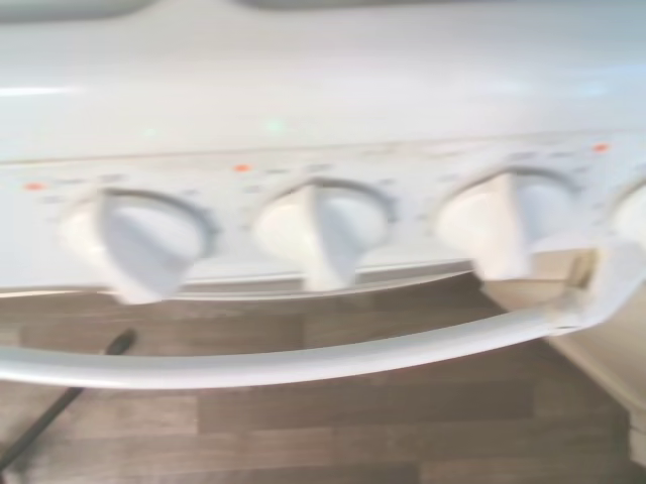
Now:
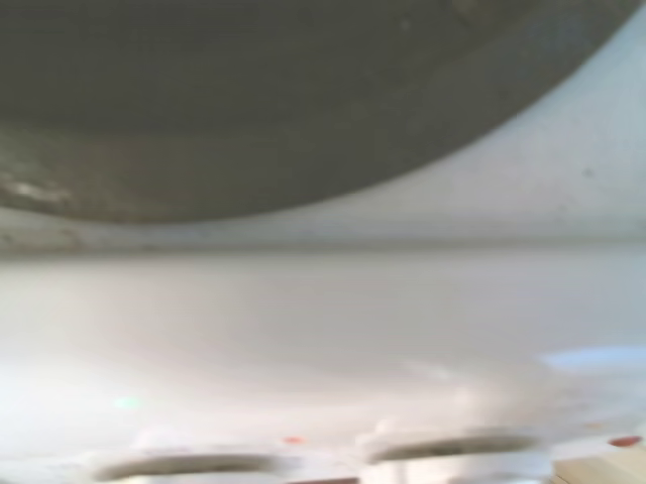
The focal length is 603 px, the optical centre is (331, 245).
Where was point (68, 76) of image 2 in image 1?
out of view
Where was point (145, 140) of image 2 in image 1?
out of view
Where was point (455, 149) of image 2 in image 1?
out of view
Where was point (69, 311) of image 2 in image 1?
[523, 25]
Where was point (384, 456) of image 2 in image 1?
[638, 186]
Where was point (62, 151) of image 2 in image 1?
out of view
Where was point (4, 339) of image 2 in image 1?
[492, 40]
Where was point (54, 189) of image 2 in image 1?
out of view
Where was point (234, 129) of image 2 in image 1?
out of view
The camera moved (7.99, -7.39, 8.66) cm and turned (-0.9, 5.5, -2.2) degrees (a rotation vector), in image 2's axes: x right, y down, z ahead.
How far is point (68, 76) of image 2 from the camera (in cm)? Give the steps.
Same point in image 1: out of view, so can't triangulate
Depth ≈ 9.8 cm
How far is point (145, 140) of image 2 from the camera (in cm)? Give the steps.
Same point in image 1: out of view, so can't triangulate
Depth ≈ 9.7 cm
